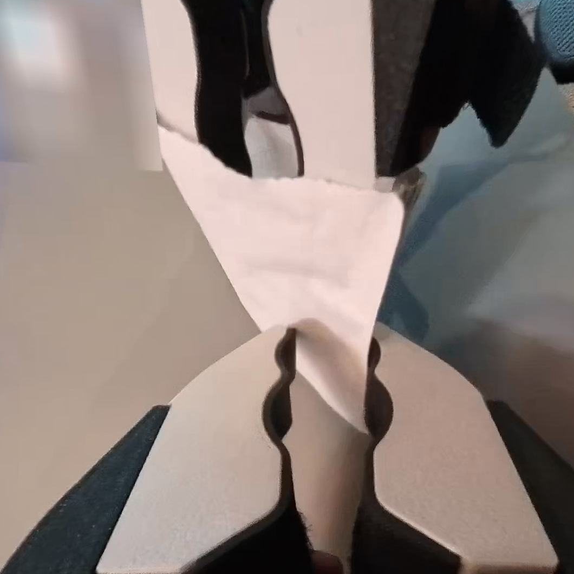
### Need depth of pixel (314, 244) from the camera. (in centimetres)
11.4 centimetres

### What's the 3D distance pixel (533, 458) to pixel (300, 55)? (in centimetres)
9.1 centimetres

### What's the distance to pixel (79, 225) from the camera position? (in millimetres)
276 millimetres

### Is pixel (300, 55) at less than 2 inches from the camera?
No

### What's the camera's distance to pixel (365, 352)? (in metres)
0.116 metres

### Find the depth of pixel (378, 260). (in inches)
4.1 inches

